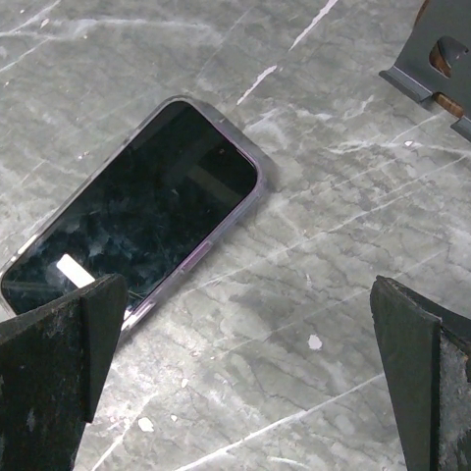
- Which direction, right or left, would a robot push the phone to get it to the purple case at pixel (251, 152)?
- right
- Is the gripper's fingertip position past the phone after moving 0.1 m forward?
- yes
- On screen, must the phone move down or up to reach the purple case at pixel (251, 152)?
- up
